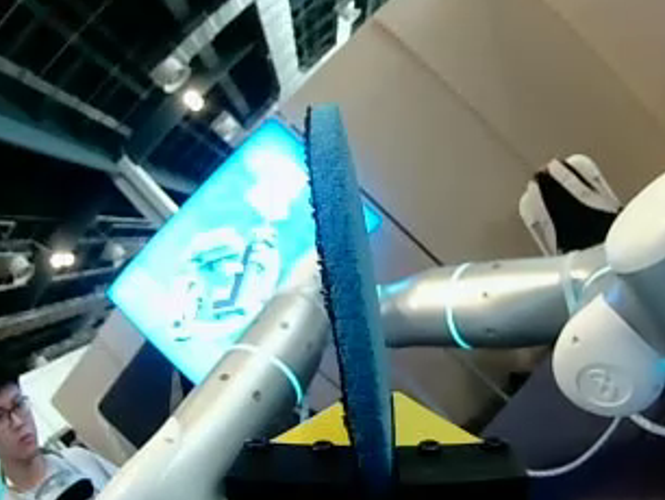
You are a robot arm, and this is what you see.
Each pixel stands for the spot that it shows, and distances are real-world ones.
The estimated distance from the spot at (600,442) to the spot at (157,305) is 1.7 m.
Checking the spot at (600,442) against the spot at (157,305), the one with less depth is the spot at (600,442).
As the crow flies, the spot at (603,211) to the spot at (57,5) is 5.4 m.
